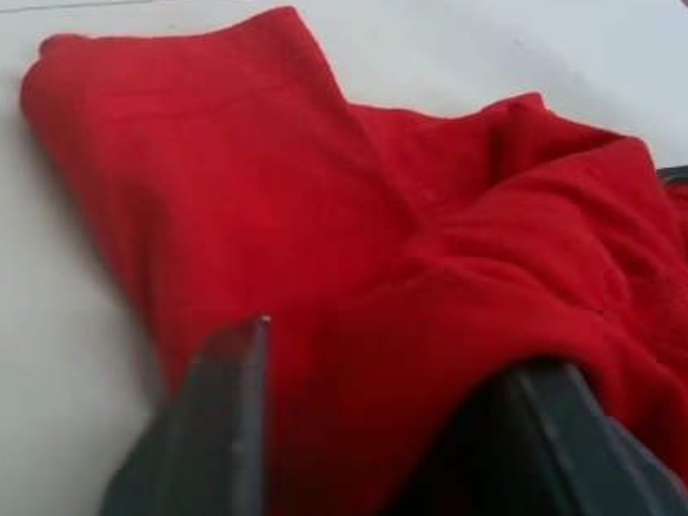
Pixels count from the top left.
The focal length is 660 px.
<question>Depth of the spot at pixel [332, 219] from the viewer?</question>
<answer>Estimated at 5.4 in.</answer>
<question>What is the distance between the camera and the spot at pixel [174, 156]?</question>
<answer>Its depth is about 4.8 in.</answer>
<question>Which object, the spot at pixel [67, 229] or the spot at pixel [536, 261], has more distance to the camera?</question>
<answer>The spot at pixel [67, 229] is further.</answer>
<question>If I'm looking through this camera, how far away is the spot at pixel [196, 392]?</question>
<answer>Somewhere near 2.6 in.</answer>
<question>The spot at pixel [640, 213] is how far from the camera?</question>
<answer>I'd estimate 5.0 in.</answer>
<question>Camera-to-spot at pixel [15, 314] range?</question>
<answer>That's 4.2 in.</answer>
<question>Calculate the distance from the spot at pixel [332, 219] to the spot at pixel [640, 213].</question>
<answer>About 2.3 in, straight-line.</answer>
